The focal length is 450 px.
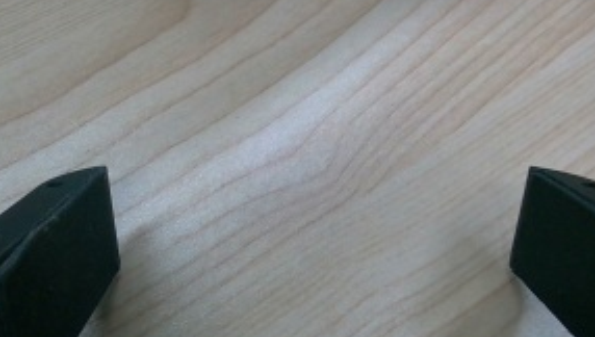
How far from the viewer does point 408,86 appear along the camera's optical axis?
123 mm

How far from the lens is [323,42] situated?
0.13 meters

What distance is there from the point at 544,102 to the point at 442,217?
47 mm

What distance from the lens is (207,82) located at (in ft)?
0.39

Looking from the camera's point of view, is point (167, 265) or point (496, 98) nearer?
point (167, 265)

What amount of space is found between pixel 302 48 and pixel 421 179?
0.05 meters

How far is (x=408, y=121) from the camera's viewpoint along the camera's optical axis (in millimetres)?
117

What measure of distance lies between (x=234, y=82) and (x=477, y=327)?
0.268ft

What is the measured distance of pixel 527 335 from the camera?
9.3cm

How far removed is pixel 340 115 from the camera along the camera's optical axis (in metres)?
0.12

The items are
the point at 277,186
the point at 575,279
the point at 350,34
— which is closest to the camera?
the point at 575,279

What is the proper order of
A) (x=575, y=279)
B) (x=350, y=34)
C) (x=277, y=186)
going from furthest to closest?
(x=350, y=34), (x=277, y=186), (x=575, y=279)

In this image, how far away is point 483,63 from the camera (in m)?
0.13

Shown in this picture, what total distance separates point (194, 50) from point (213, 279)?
6.4cm

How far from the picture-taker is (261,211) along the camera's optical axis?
102 millimetres

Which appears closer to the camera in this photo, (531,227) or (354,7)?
(531,227)

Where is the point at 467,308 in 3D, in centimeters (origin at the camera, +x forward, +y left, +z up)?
(9.5, -3.5, -3.0)

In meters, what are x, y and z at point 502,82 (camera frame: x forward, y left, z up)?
(0.126, -0.056, 0.023)

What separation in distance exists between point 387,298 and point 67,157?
3.17 inches

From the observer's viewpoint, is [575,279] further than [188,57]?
No

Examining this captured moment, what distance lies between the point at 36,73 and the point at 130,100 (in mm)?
27

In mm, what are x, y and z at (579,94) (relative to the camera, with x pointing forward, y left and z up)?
(126, -76, 20)

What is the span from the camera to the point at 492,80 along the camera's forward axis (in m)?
0.13
